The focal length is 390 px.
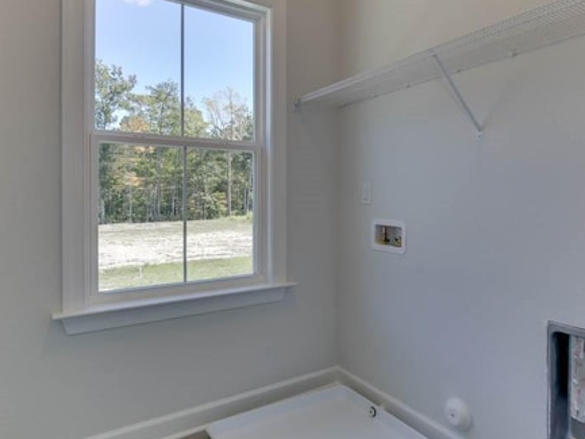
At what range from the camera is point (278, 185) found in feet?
7.04

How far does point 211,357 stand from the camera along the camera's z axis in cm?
201

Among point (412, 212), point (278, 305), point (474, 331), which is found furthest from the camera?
point (278, 305)

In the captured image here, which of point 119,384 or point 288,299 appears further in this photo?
point 288,299

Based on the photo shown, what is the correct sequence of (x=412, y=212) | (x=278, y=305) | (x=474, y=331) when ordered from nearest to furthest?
(x=474, y=331), (x=412, y=212), (x=278, y=305)

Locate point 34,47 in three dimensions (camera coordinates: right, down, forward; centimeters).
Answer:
(-102, -68, 161)

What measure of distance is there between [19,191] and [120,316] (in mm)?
652

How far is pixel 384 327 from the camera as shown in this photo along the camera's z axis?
2.05 m

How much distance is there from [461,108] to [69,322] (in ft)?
6.16

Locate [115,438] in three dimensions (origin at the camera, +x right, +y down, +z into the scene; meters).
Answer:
(-0.78, 0.98, 1.79)

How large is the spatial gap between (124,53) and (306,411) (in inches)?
77.6

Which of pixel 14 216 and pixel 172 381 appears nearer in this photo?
pixel 14 216

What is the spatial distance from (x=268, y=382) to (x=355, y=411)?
0.50 metres

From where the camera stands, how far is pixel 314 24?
2.24 metres

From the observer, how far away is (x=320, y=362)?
2.34 metres

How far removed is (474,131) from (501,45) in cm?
34

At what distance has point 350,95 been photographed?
2050 millimetres

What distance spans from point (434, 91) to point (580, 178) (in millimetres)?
742

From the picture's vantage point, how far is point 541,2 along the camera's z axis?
1319mm

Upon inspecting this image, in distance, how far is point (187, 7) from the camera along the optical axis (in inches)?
77.2

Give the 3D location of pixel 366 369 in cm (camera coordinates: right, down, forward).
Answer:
(43, 86, 219)

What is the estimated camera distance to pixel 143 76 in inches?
73.5

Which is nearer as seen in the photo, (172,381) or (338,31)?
(172,381)
